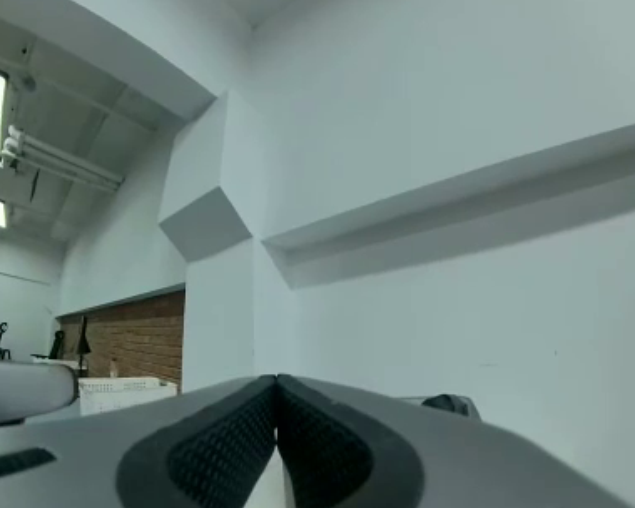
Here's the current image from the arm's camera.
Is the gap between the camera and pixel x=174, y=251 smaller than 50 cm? Nope.
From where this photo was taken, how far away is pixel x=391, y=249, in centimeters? That's 74.6 cm.
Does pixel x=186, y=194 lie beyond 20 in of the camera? Yep.
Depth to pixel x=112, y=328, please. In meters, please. The camera is 1.701 m from pixel x=112, y=328.
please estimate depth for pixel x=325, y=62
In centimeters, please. 87.6 cm or so.
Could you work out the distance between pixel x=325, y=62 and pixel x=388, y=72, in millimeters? It comes to 316 mm.
